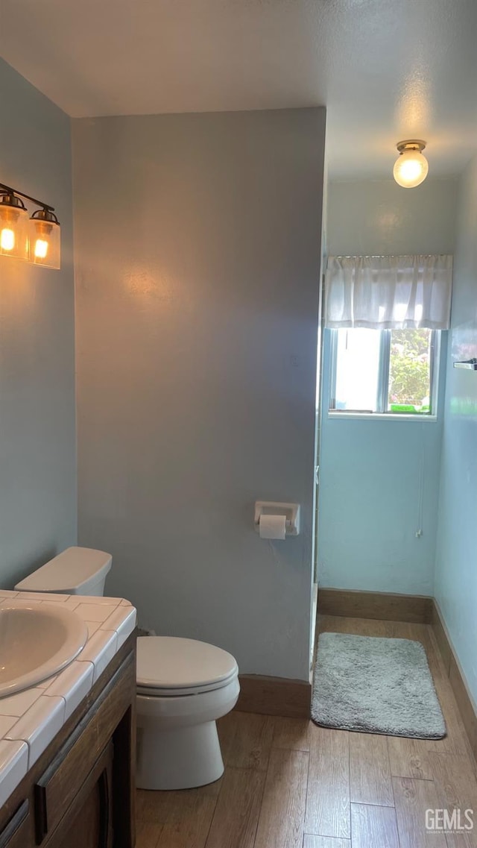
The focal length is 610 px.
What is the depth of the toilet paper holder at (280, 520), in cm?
243.9
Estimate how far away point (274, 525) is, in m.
2.38
